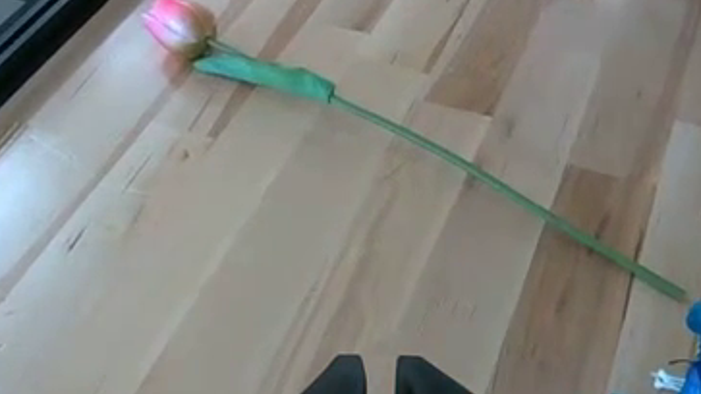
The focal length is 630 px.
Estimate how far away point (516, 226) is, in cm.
29.7
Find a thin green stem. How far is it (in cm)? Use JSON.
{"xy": [479, 174], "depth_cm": 31.4}
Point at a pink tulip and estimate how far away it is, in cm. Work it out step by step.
Pixel: (178, 22)
Edge pixels: (150, 10), (207, 38)
Size in the image = √((207 − 150)² + (38 − 10)²) = 64 px
True size ≈ 3.9 cm
Distance from the camera = focal length × true size ÷ size in the image = 630 × 3.9 ÷ 64 = 38.4 cm
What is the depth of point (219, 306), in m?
0.288
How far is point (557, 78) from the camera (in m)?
0.349
